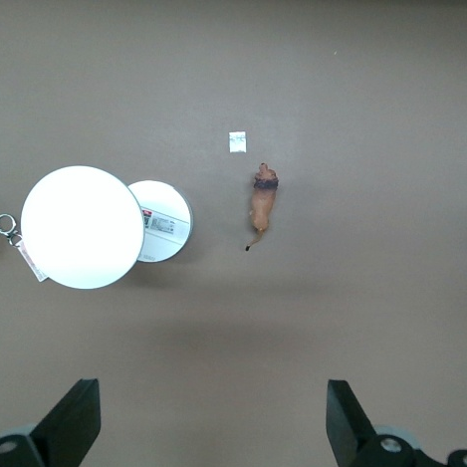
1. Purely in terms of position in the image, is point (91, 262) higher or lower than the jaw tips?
In the image, point (91, 262) appears higher than the jaw tips.
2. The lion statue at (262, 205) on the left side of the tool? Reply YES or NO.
NO.
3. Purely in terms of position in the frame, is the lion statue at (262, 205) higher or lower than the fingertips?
In the frame, the lion statue at (262, 205) appears higher than the fingertips.
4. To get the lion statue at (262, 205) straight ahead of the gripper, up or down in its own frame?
It's up in the gripper's frame.
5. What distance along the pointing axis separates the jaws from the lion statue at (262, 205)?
Close to 379 mm.
